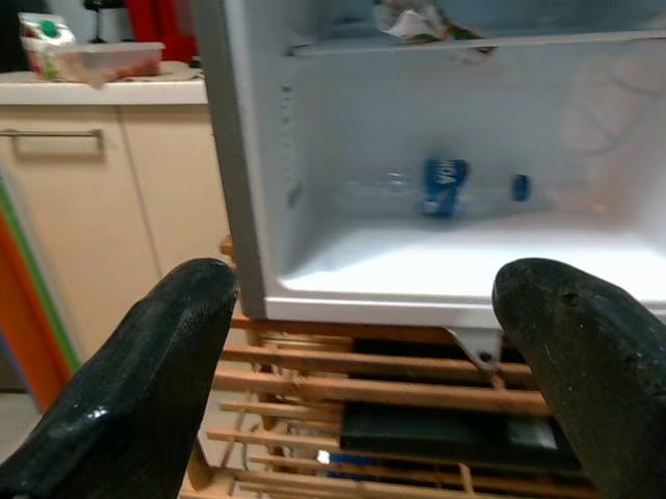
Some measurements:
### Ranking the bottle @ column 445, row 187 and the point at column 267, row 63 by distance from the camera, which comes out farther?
The bottle @ column 445, row 187 is the more distant one.

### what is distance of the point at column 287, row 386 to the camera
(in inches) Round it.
It's 13 in away.

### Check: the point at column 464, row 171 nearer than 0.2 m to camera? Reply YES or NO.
NO

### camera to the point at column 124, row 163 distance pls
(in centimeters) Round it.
It's roughly 81 cm from the lens.

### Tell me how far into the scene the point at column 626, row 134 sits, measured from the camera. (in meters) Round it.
Somewhere near 0.43 m.

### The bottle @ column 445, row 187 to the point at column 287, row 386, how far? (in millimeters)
Close to 266 mm.

